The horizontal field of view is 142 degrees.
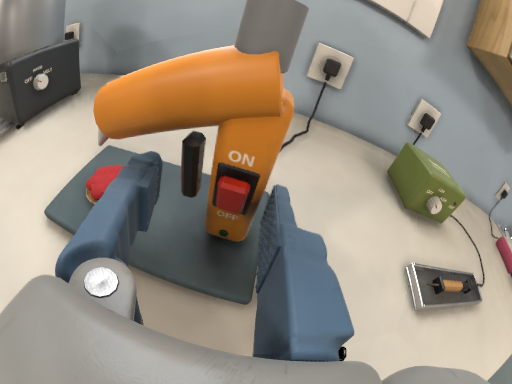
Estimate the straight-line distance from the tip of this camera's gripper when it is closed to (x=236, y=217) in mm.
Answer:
23

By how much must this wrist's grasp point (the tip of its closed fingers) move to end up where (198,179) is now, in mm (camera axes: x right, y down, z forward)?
(-47, -17, -4)

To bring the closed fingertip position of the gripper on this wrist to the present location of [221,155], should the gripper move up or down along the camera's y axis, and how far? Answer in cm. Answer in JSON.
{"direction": "up", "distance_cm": 2.8}

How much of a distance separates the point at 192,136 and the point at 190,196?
1.82 inches

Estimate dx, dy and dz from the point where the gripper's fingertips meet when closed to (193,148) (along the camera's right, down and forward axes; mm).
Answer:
(-44, -34, -28)

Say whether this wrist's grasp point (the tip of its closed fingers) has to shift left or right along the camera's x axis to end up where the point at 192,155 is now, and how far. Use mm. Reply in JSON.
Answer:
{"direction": "left", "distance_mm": 45}

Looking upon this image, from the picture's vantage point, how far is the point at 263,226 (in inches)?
4.90

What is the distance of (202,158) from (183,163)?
14 mm

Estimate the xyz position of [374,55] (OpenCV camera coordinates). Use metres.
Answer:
(0.262, -0.302, 0.334)

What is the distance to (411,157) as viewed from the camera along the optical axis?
0.291 metres

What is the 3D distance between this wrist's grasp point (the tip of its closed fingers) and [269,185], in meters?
0.102

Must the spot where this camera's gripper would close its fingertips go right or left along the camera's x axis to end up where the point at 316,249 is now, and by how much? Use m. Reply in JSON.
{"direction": "right", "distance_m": 0.017}

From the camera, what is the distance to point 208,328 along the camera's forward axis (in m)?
0.120

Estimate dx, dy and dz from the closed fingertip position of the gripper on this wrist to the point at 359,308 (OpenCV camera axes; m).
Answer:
(0.089, 0.100, 0.010)

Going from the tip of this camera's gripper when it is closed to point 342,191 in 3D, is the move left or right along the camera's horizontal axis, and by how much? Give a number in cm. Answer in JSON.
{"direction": "right", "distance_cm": 11.6}

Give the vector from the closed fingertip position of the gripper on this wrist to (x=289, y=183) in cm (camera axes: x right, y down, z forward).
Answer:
(3.5, -1.9, 11.3)

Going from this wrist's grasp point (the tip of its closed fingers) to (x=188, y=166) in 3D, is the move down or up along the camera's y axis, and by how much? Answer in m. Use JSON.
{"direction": "up", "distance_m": 0.024}

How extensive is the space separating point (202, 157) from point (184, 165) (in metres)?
0.013

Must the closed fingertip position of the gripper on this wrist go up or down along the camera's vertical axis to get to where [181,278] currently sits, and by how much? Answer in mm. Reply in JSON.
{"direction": "down", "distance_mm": 53}

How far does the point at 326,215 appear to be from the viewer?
0.233 meters
